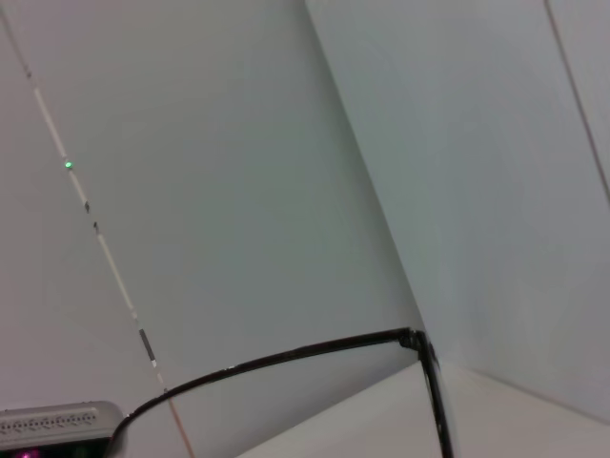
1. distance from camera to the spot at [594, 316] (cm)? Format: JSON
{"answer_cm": 56.1}
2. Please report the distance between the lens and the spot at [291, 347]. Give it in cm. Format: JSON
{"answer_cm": 79.0}
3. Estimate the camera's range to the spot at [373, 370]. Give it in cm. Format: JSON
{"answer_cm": 84.1}
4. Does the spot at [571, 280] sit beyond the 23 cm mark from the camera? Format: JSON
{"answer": true}
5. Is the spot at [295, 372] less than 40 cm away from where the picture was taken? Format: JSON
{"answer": false}
